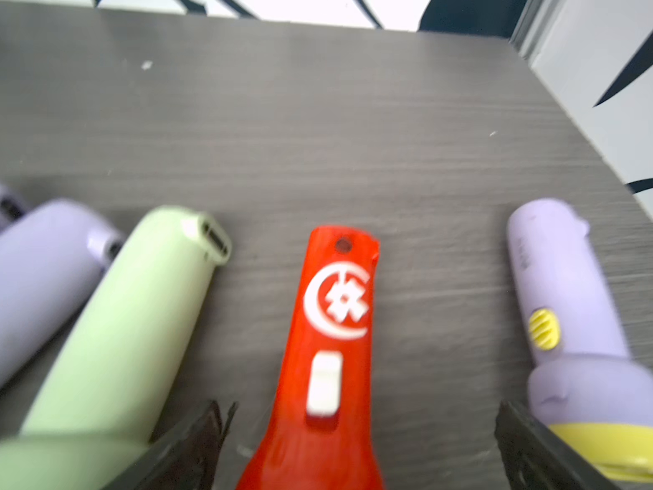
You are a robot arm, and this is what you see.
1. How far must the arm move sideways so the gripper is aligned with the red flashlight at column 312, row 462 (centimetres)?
Left by 1.6 cm
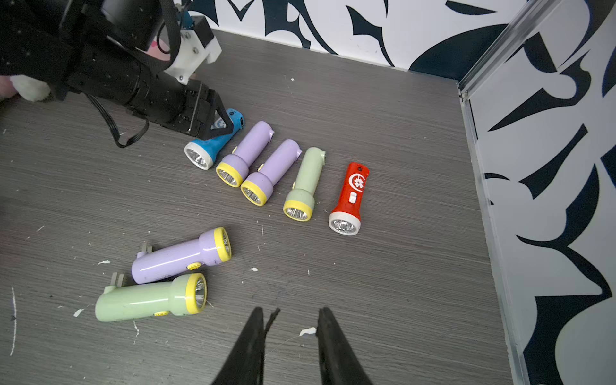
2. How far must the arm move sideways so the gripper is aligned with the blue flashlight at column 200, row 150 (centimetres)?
Left by 15.3 cm
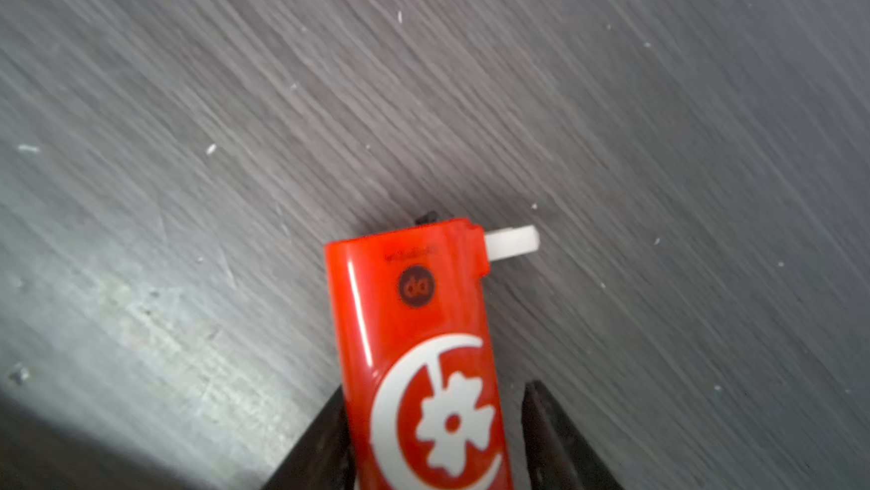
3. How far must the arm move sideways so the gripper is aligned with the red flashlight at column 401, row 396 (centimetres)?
Left by 0.9 cm
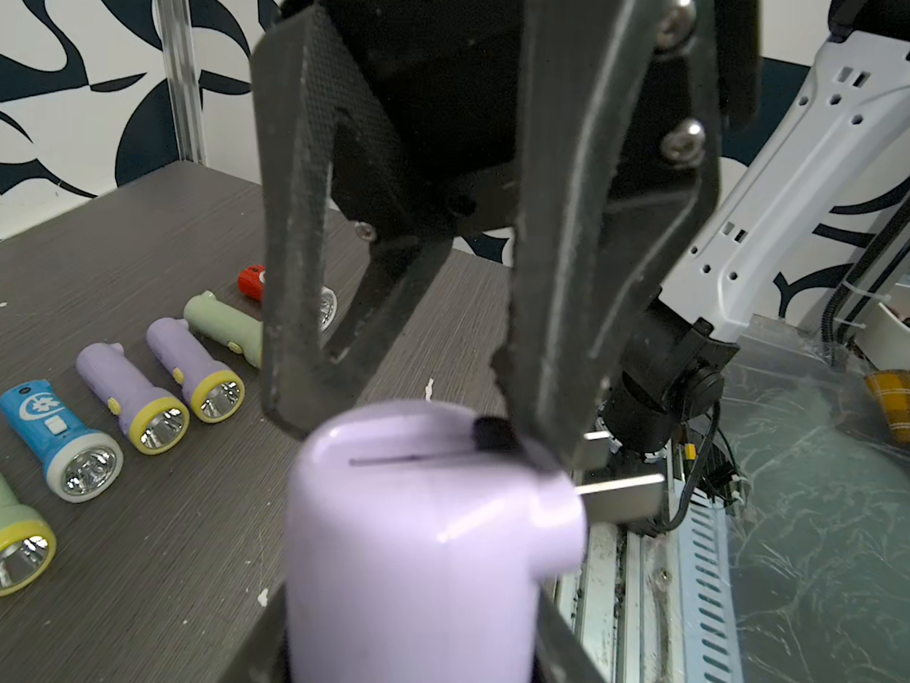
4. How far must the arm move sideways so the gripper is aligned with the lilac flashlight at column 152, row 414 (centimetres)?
Left by 19.8 cm
